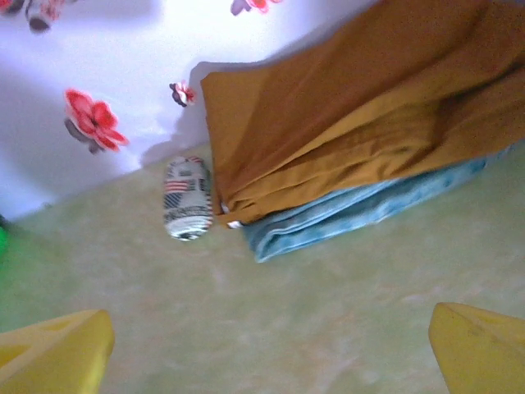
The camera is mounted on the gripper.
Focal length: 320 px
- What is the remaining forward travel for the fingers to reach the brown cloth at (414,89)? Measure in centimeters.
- Still 25.1cm.
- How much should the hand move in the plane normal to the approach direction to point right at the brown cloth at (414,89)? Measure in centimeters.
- The gripper should go 14.2cm to the right and 3.8cm up.
